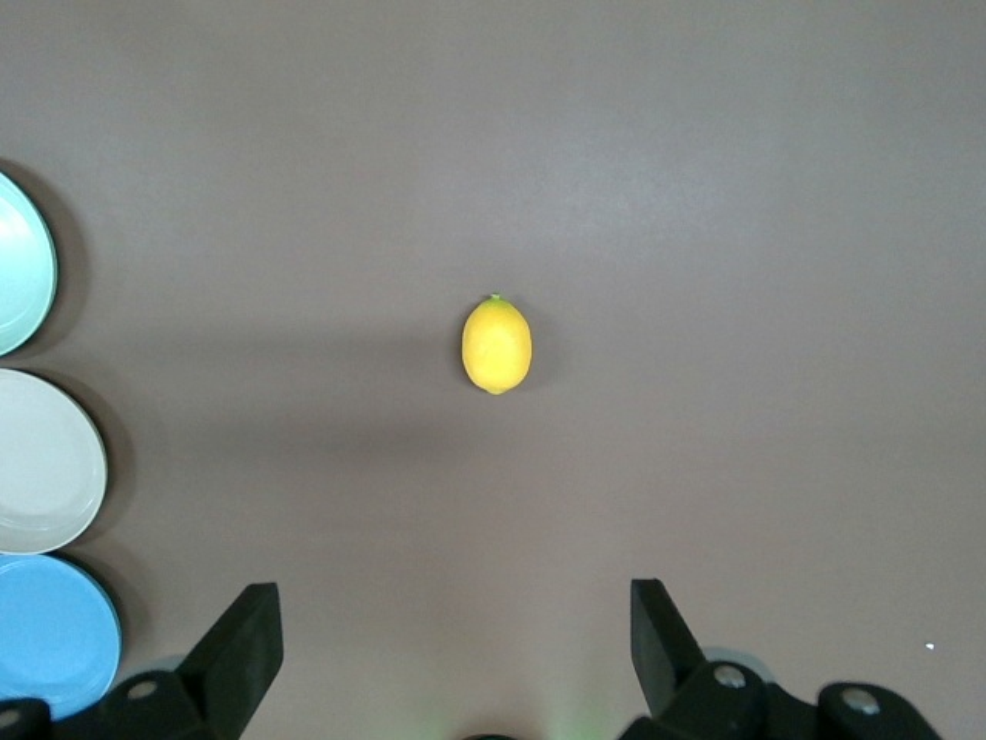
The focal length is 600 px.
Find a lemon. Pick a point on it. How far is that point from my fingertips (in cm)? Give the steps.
Where the fingertips would meet: at (457, 589), depth ≈ 16.4 cm
Lemon: at (498, 347), depth ≈ 50.9 cm
Forward = object depth - fingertip depth = 50.9 - 16.4 = 34.5 cm
Right of the fingertips ≈ 1.2 cm
Down from the fingertips ≈ -8.1 cm
Total distance = √(forward² + right² + down²) = √(34.5² + 1.2² + (-8.1)²) = 35.5 cm
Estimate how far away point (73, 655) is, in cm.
61.8
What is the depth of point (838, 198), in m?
0.528
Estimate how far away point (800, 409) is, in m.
0.570
